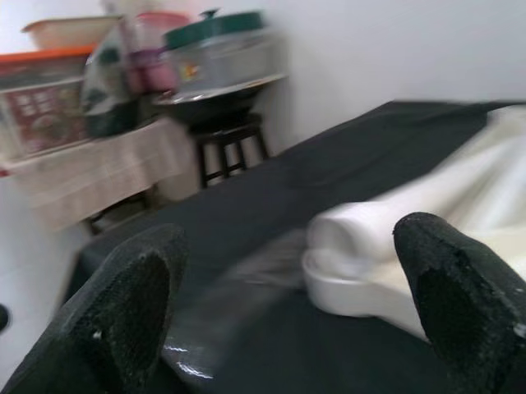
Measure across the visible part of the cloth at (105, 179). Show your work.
True size: about 20.9 cm
Endpoints: (94, 140), (112, 203)
Size in the image = sqrt((112 - 94)^2 + (203 - 140)^2) = 66 px
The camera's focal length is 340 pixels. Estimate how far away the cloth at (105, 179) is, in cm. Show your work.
Depth = focal length * true size / size in the image = 340 * 20.9 / 66 = 107.7 cm
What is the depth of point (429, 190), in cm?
26.9
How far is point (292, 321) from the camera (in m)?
0.246
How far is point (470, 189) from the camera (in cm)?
29.0
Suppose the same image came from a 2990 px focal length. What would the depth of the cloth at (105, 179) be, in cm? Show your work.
Depth = focal length * true size / size in the image = 2990 * 20.9 / 66 = 946.8 cm
